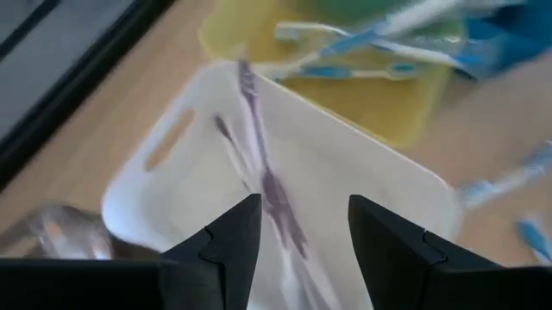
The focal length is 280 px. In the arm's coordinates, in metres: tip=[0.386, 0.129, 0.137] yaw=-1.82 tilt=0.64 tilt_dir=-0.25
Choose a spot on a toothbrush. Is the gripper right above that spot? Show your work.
Toothbrush: pixel (476, 194)
Spot straight below the gripper: (290, 225)
Error right in the picture ≈ 0.164 m
Error up in the picture ≈ 0.027 m
Picture right, in the arm's axes = (cos(yaw), sin(yaw)) = (cos(-1.82), sin(-1.82)) = (-0.247, -0.969)
Picture up, in the arm's axes = (-sin(yaw), cos(yaw)) = (0.969, -0.247)
Move = error right * picture right + error up * picture up = 0.164 * (-0.247, -0.969) + 0.027 * (0.969, -0.247) = (-0.014, -0.166) m
Target = tip + move = (0.386, 0.129) + (-0.014, -0.166) = (0.372, -0.037) m
Distance to move = sqrt((-0.014)^2 + (-0.166)^2) = 0.167 m
Lined up (within 0.02 m)? 0.167 >= 0.02, so no
